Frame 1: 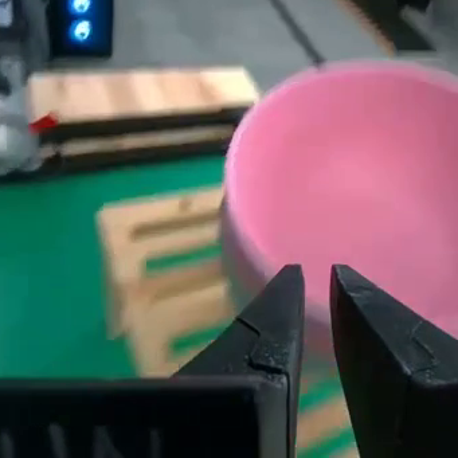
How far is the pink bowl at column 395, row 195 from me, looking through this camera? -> About 21.7 cm
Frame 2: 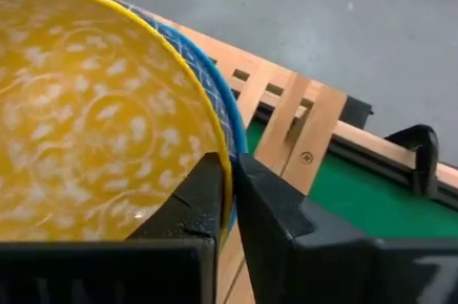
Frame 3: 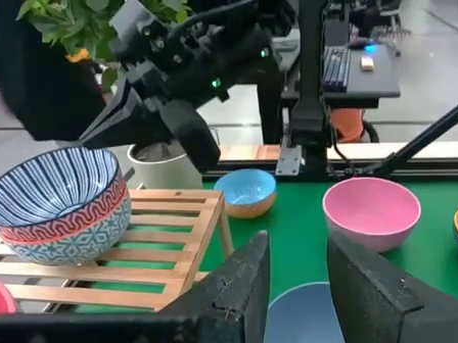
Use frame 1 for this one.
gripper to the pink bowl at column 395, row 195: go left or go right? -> Right
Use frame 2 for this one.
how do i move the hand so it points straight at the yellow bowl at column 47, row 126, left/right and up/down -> Left: 7.2 cm / up: 0.4 cm
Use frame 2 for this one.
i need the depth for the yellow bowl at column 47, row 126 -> About 13.6 cm
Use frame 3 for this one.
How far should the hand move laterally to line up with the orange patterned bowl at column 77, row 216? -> Left: 17.8 cm
